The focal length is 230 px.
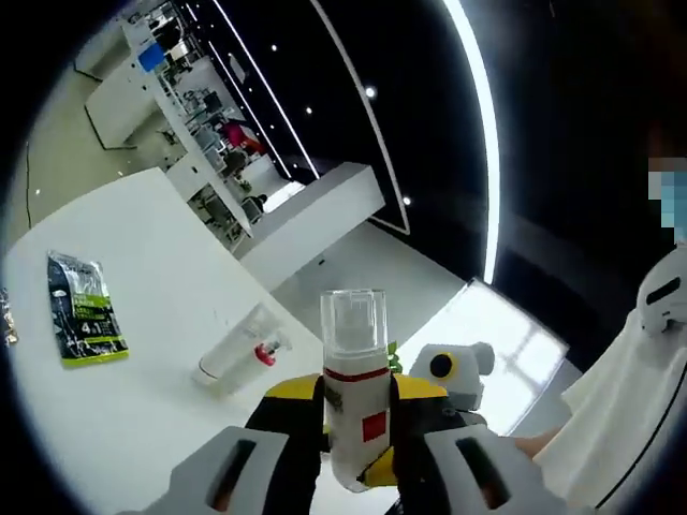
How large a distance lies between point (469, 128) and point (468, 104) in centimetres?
25.2

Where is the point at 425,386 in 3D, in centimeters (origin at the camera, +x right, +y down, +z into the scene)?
(3.2, 5.1, 8.8)

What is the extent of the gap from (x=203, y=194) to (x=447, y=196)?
3.30 m

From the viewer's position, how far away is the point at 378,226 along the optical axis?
13.475 ft

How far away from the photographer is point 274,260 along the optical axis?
9.250 feet

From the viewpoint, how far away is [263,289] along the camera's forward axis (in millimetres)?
1154

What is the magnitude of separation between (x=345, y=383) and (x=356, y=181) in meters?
3.08

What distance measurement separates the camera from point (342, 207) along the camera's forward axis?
2.99 m

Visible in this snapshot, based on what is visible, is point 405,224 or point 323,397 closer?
point 323,397

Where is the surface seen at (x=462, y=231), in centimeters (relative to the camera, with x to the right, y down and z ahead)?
(141.1, -52.8, 269.2)

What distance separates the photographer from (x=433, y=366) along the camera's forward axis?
0.617 ft

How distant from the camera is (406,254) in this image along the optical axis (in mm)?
3488

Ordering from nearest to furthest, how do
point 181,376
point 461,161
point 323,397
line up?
1. point 323,397
2. point 181,376
3. point 461,161

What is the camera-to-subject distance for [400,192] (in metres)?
3.05

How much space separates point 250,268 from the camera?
2684mm

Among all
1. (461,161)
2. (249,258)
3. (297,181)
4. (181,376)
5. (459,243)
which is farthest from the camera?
(297,181)

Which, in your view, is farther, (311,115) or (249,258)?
(311,115)

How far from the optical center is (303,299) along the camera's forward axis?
11.551 feet

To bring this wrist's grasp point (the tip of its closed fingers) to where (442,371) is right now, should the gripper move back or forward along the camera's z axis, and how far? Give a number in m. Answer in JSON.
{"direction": "forward", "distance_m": 0.057}

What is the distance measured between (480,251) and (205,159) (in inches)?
154.56

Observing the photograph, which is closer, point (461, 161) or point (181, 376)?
point (181, 376)

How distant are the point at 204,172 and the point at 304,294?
93.88 inches

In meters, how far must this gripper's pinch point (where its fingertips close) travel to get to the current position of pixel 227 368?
0.28

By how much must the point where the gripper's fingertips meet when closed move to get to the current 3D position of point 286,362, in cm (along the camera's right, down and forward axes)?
(-23.1, 26.1, 59.0)

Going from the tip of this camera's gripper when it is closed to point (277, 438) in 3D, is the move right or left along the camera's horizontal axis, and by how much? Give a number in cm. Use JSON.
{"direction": "left", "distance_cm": 2.2}

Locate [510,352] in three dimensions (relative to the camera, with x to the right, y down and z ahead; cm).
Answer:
(183.7, 94.8, 207.6)

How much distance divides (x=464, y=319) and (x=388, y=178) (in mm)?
2211
